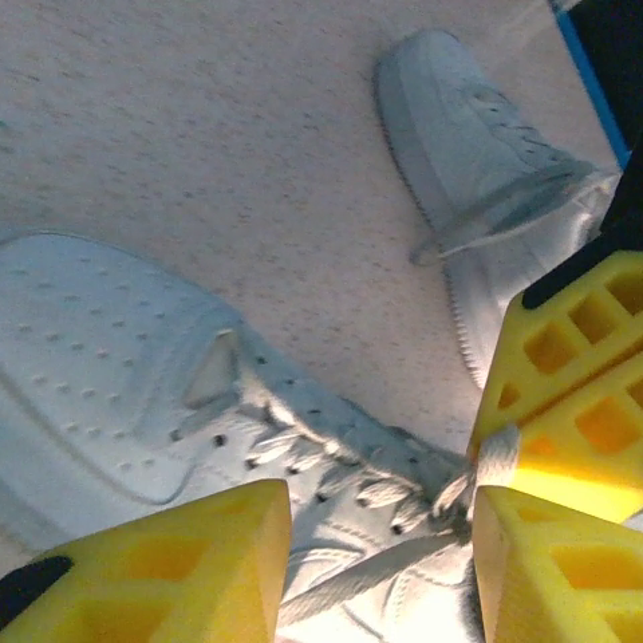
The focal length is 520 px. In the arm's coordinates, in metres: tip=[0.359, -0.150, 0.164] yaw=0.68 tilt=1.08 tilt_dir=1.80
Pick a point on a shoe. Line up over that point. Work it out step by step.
Shoe: at (511, 204)
Spot straight below the gripper: (136, 538)
Offset right in the picture ≈ 0.163 m
Offset up in the picture ≈ 0.195 m
Picture right, in the arm's axes = (cos(yaw), sin(yaw)) = (cos(0.68), sin(0.68)) = (0.778, 0.629)
Picture up, in the arm's axes = (-sin(yaw), cos(yaw)) = (-0.629, 0.778)
Move = offset right × picture right + offset up × picture up = 0.163 × (0.778, 0.629) + 0.195 × (-0.629, 0.778) = (0.004, 0.254) m
Goal = tip + move = (0.359, -0.150) + (0.004, 0.254) = (0.363, 0.104) m
Length of the move = √(0.004² + 0.254²) = 0.254 m
Lined up before moving (within 0.02 m)? 0.254 ≥ 0.02, so no
